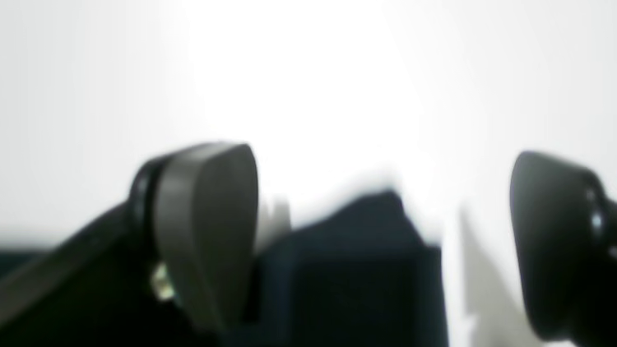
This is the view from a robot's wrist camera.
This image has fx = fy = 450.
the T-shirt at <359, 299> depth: 156 mm
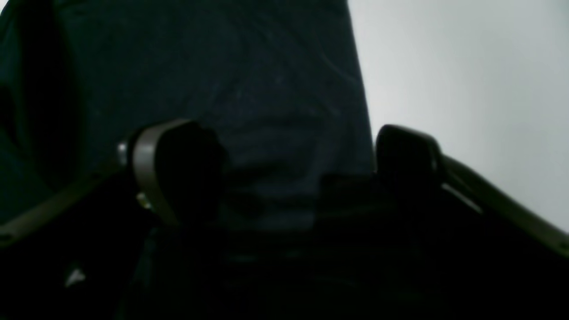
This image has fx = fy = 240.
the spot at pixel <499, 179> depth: 106 mm
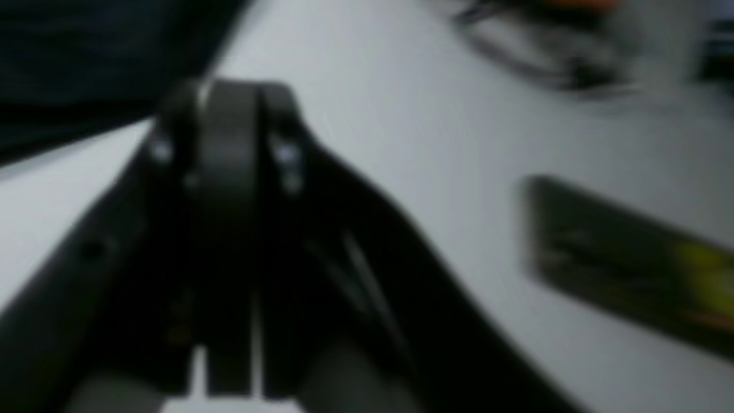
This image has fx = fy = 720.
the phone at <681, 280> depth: 381 mm
